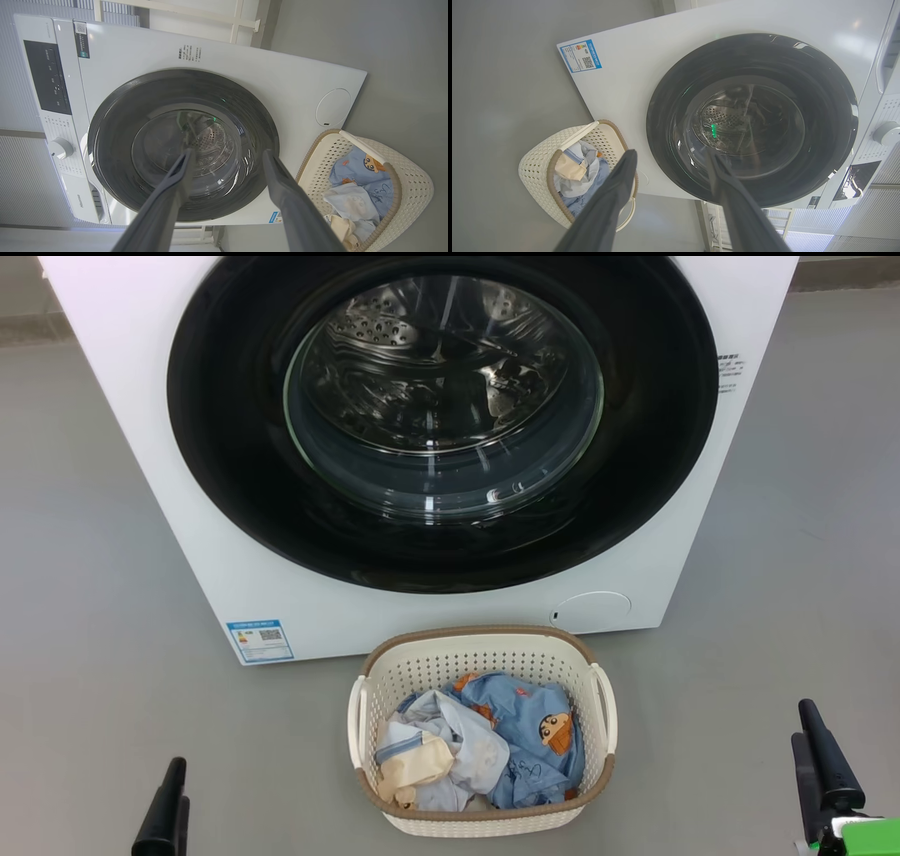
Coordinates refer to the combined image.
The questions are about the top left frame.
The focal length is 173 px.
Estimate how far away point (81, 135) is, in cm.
39.1
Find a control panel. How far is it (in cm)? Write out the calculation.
Position in the image: (47, 76)
Endpoints: (40, 42), (56, 112)
Span in the image = √((56 − 40)² + (112 − 42)²) = 72 px
True span ≈ 14.3 cm
Distance = focal length × true span / span in the image = 173 × 14.3 / 72 = 34.4 cm
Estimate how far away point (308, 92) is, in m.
0.418
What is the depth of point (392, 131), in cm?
37.7
